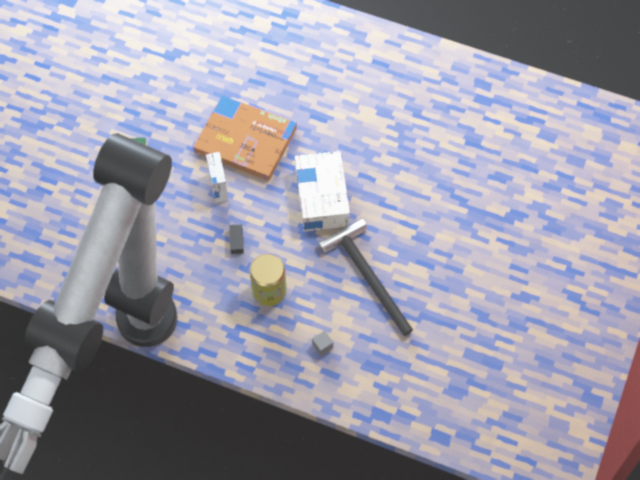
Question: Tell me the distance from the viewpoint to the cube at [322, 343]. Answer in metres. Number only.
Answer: 2.67

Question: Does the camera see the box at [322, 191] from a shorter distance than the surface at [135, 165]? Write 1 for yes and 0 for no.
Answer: 0

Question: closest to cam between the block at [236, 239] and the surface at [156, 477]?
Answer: block at [236, 239]

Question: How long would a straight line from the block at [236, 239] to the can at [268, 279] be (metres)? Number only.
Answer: 0.18

